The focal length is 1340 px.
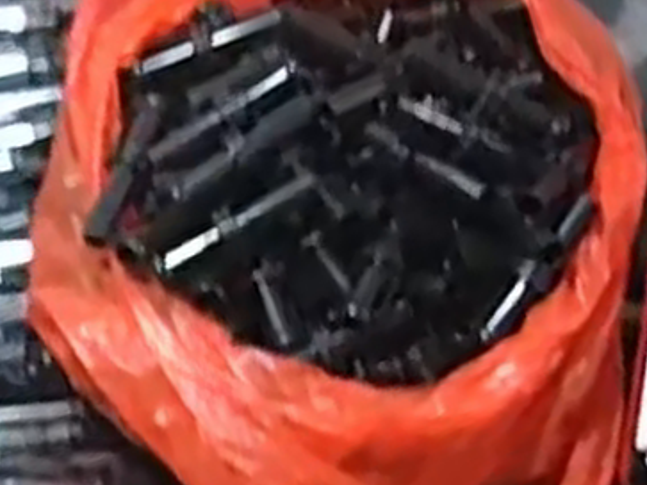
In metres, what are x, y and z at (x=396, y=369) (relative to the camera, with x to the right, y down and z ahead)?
(0.029, 0.050, 0.523)

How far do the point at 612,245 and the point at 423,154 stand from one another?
85mm

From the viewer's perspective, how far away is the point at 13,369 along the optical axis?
23.37 inches

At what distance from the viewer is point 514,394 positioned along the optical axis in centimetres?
50.6

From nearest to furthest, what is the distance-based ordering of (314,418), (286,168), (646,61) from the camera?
(314,418) < (286,168) < (646,61)

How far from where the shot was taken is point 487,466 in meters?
0.516

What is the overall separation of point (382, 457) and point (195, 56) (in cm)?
19.8

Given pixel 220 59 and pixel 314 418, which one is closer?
pixel 314 418

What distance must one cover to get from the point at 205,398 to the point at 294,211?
0.091 meters

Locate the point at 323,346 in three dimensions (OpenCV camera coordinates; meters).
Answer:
(0.000, 0.041, 0.527)

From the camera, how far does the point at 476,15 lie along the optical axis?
564 mm

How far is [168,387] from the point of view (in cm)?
51.8

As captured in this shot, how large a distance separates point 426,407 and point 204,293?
10.2 centimetres

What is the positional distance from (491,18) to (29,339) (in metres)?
0.246

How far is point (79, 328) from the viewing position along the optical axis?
1.762 ft

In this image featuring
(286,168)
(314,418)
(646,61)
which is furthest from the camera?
(646,61)

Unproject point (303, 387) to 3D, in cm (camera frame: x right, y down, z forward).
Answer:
(-0.8, 5.6, 51.7)

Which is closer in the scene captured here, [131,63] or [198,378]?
[198,378]

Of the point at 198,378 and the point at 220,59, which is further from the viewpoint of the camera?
the point at 220,59

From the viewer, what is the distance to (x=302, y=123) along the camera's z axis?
0.549m

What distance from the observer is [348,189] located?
567 mm

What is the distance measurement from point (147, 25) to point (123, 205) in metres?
0.086

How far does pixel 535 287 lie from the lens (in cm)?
51.7
